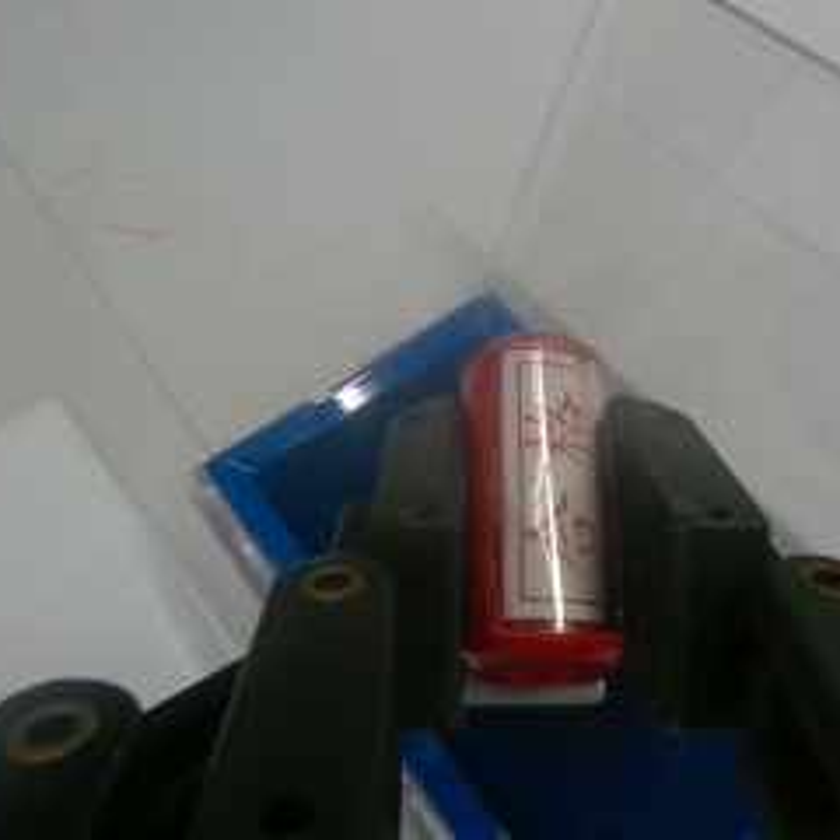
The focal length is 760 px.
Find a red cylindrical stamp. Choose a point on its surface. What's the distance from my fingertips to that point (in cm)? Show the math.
Where the fingertips would meet: pixel (527, 463), depth ≈ 11.2 cm
Red cylindrical stamp: pixel (544, 638), depth ≈ 8.3 cm
Ahead = object depth - fingertip depth = 8.3 - 11.2 = -2.9 cm
Right of the fingertips ≈ 0.0 cm
Down from the fingertips ≈ 1.8 cm
Total distance = sqrt(ahead^2 + right^2 + down^2) = sqrt((-2.9)^2 + 0.0^2 + 1.8^2) = 3.4 cm
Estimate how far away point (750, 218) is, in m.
0.233
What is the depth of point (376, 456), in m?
0.173
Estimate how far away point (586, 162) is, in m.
0.248
